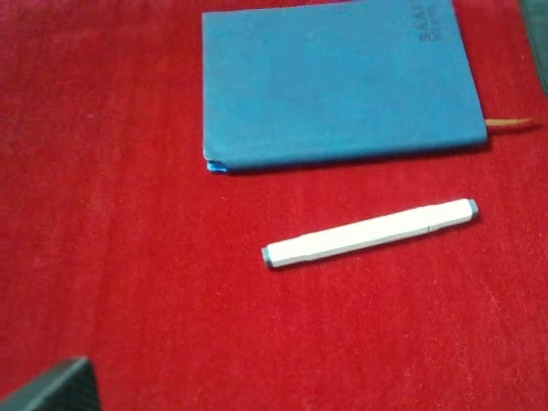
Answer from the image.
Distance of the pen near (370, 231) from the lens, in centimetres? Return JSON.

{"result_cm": 41.7}

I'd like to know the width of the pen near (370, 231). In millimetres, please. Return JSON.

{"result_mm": 19}

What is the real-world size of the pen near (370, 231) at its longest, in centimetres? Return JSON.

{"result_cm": 15.1}

